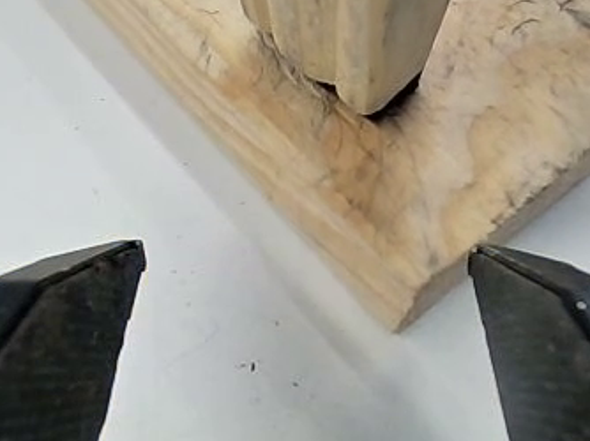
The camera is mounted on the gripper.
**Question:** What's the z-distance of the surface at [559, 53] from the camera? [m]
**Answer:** about 0.118 m

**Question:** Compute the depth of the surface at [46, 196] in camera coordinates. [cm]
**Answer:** about 13.6 cm

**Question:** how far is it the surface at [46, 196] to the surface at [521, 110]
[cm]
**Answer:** about 11.3 cm

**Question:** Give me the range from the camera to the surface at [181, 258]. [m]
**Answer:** about 0.126 m

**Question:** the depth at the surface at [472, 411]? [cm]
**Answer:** about 10.6 cm

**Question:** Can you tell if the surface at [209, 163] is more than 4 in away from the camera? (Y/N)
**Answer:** Y

